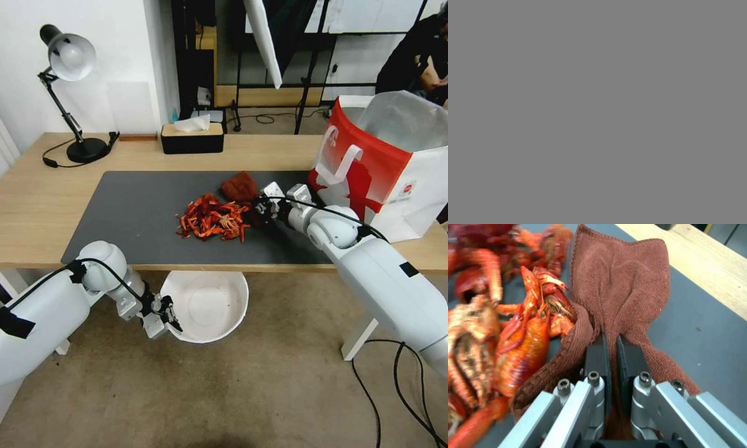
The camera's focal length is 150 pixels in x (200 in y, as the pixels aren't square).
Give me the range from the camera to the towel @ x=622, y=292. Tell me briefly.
Measured from the camera, the towel @ x=622, y=292 is 14.7 centimeters away.
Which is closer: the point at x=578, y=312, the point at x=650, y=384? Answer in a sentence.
Looking at the point at x=578, y=312 and the point at x=650, y=384, the camera sits closer to the point at x=650, y=384.
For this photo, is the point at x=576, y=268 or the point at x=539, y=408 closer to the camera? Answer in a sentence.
Of the point at x=576, y=268 and the point at x=539, y=408, the camera is closer to the point at x=539, y=408.
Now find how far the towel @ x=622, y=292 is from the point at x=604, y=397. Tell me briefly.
Straight-line distance, the point at x=604, y=397 to the towel @ x=622, y=292: 8.3 centimeters.
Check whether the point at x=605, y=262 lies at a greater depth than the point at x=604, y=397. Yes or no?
Yes.
